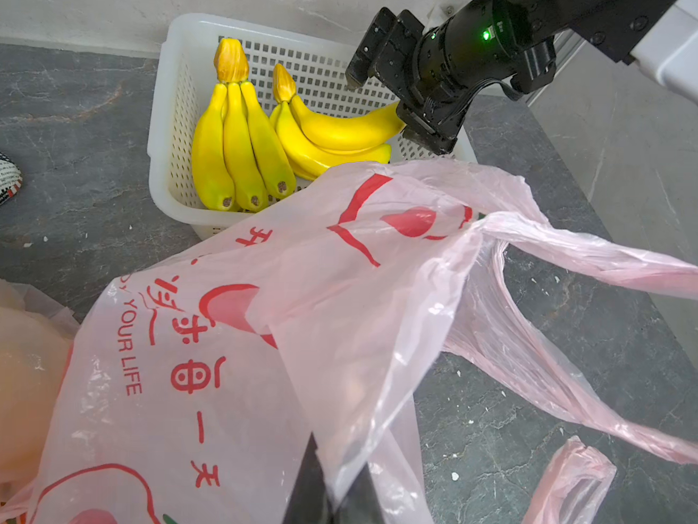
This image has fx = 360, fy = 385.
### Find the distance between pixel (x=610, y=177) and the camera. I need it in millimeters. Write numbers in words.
seven hundred fifteen millimetres

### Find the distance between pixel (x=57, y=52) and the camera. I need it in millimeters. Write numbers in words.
four hundred twenty-five millimetres

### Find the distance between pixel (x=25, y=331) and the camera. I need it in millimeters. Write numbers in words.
two hundred six millimetres

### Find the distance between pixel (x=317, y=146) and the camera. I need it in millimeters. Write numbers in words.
four hundred twenty-three millimetres

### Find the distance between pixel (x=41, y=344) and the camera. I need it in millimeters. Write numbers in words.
two hundred twelve millimetres

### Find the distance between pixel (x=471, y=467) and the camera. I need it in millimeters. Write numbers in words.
three hundred eighty-four millimetres

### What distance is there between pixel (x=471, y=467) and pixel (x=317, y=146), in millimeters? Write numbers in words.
three hundred seventy millimetres

